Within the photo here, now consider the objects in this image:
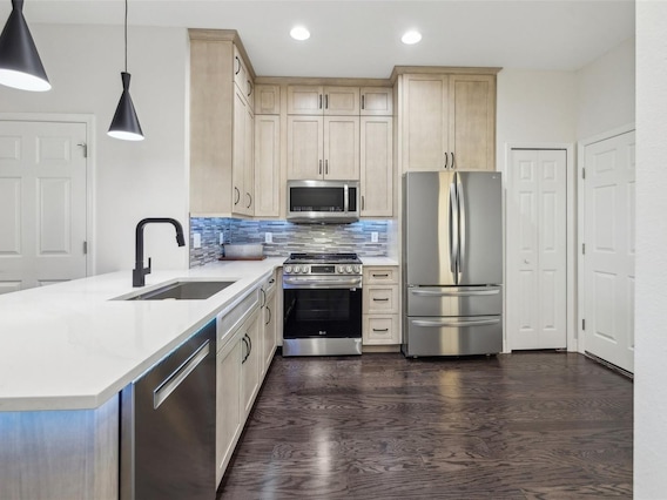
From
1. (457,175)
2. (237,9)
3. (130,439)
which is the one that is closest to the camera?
(130,439)

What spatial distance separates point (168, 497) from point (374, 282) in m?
2.64

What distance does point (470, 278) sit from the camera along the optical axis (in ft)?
10.8

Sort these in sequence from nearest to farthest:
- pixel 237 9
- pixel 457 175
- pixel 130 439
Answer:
1. pixel 130 439
2. pixel 237 9
3. pixel 457 175

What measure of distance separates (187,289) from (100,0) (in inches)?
83.3

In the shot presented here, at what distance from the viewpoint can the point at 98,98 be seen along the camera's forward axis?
8.82 feet

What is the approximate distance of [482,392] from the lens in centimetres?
265

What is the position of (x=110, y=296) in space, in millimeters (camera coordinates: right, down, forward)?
(-1010, 211, 1572)

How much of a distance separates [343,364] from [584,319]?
2501 millimetres

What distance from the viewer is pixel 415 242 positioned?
3.29 metres

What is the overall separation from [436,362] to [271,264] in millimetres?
1831

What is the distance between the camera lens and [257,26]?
276 centimetres

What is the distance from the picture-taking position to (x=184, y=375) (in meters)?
1.13

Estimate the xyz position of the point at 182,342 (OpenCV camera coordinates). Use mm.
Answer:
(-471, 289, 1080)

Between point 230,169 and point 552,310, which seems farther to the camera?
point 552,310

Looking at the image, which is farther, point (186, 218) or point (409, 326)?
point (409, 326)

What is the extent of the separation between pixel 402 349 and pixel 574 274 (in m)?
1.95

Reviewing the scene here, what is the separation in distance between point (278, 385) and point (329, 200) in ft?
6.23

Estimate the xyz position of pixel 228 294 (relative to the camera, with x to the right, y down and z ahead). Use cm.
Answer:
(-52, 22, 171)

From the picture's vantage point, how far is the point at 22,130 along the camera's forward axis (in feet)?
8.71

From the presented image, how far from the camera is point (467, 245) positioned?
10.7ft

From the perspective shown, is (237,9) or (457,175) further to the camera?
(457,175)

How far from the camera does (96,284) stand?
1.88m
